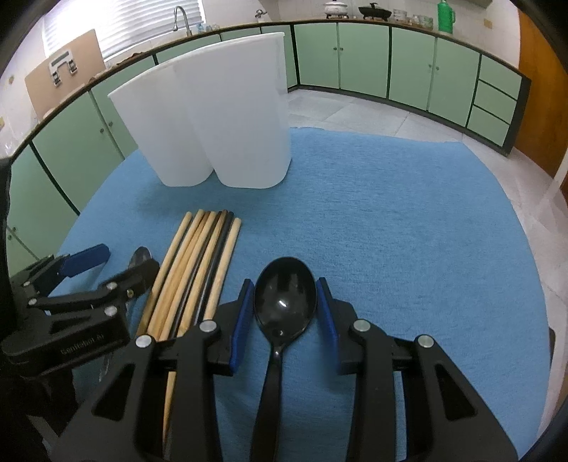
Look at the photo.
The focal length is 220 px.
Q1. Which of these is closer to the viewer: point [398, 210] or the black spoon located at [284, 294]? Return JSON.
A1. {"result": "black spoon located at [284, 294]"}

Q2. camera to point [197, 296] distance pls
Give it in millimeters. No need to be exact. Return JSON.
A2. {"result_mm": 133}

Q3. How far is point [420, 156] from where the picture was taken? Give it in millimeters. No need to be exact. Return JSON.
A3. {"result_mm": 203}

